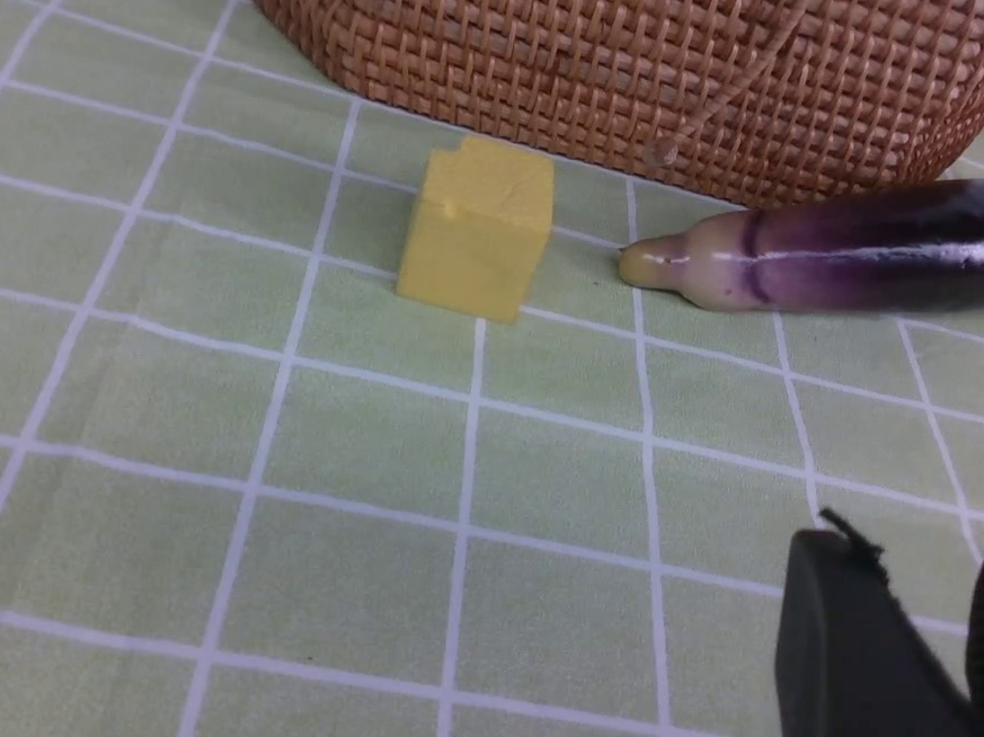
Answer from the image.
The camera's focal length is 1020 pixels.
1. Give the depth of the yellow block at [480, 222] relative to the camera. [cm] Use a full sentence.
The depth of the yellow block at [480, 222] is 25.8 cm.
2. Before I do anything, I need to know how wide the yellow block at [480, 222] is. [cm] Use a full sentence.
The physical width of the yellow block at [480, 222] comes out to 3.5 cm.
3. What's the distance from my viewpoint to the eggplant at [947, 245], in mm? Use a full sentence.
From the viewpoint of this photo, the eggplant at [947, 245] is 309 mm away.
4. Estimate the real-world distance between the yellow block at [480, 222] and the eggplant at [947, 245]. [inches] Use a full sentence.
A string stretched from the yellow block at [480, 222] to the eggplant at [947, 245] would measure 5.8 in.
